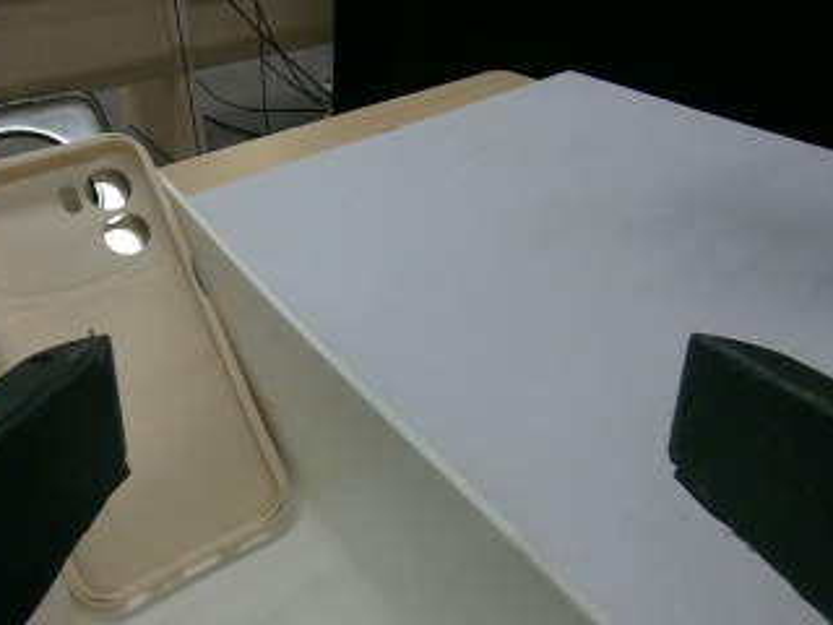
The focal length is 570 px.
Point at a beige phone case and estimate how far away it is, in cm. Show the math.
Location: (27, 209)
Edge pixels: (31, 154), (188, 568)
Size in pixels = sqrt((188 - 31)^2 + (568 - 154)^2) = 443 px
Real size: about 16.9 cm
Distance = focal length * real size / size in pixels = 570 * 16.9 / 443 = 21.7 cm
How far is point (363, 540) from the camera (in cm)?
19.2
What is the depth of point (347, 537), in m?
0.20
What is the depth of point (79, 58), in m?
1.44
